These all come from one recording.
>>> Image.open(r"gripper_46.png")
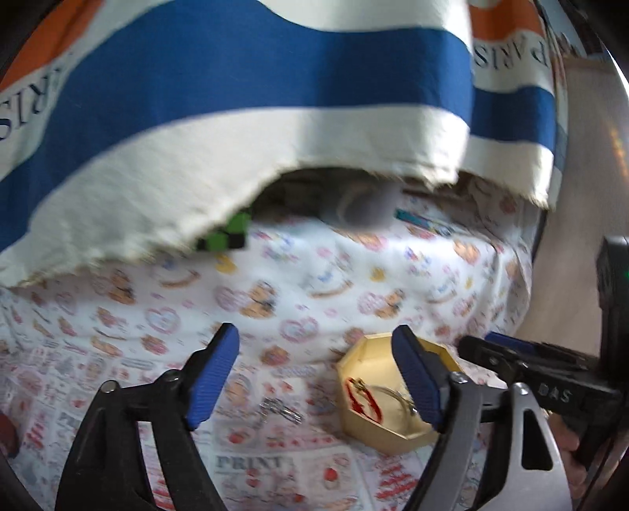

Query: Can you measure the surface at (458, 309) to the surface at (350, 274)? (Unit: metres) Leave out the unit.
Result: 0.164
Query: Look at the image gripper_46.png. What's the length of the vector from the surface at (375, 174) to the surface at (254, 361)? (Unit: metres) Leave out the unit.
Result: 0.206
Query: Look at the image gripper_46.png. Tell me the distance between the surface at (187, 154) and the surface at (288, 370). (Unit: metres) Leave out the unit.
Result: 0.218
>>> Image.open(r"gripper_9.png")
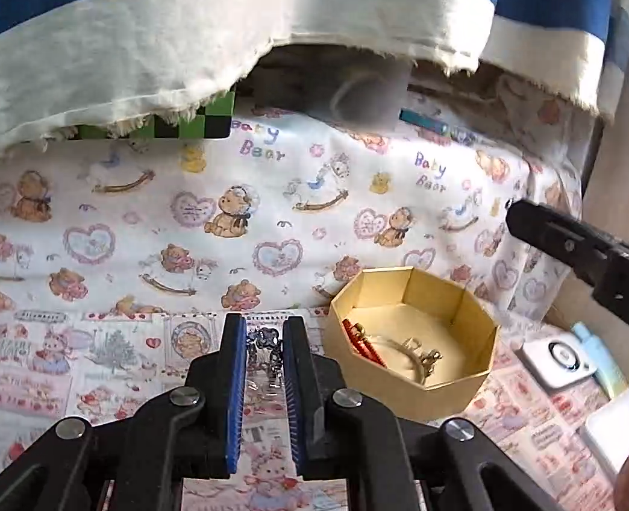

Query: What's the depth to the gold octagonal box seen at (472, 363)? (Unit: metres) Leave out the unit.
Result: 0.263
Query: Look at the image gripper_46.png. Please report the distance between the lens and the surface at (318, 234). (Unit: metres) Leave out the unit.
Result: 0.191
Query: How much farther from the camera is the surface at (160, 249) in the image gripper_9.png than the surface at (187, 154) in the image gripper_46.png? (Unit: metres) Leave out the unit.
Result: 0.154
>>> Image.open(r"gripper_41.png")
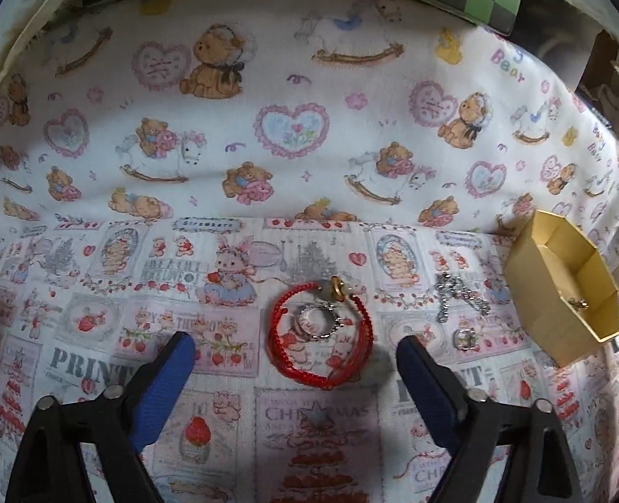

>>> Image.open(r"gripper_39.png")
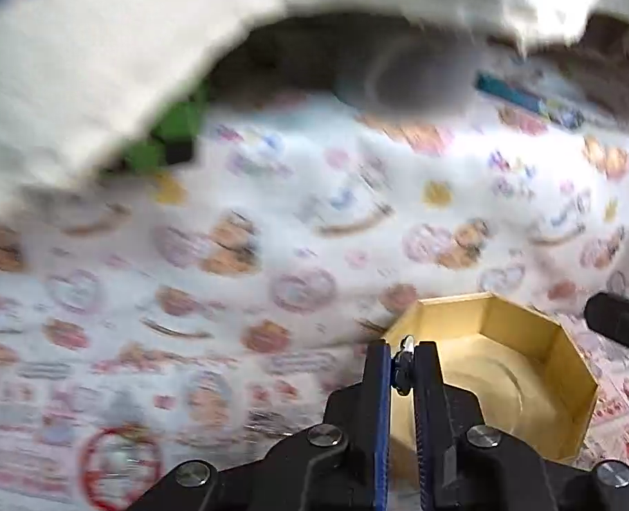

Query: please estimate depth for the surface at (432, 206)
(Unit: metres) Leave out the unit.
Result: 0.212
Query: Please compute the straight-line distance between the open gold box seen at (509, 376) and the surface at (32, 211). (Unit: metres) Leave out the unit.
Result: 0.283
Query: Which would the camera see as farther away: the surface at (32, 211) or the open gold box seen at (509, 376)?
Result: open gold box seen at (509, 376)
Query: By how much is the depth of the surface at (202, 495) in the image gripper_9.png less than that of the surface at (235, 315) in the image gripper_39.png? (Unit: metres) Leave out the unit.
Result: 0.086
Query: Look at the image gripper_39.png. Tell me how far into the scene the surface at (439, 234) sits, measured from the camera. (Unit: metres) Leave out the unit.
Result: 0.226
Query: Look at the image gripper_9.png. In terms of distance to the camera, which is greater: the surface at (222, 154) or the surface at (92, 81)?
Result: surface at (222, 154)
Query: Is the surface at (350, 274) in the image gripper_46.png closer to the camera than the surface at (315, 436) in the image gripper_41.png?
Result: No
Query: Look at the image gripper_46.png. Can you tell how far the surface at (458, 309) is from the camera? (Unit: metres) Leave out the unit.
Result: 0.258
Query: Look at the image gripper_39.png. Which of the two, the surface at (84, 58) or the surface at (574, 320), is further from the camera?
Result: surface at (574, 320)
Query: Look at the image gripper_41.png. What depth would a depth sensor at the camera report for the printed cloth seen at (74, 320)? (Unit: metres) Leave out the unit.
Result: 0.101
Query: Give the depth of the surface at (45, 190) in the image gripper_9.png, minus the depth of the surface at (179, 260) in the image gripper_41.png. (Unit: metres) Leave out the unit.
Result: 0.041
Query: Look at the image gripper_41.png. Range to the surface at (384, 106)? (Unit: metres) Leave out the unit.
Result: 0.116
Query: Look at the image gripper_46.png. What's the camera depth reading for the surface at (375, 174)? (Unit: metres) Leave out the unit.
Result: 0.143
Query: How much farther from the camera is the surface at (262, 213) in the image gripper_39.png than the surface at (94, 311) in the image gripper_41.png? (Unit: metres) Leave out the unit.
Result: 0.091
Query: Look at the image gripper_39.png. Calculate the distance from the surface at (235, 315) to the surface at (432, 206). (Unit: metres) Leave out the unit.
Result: 0.124
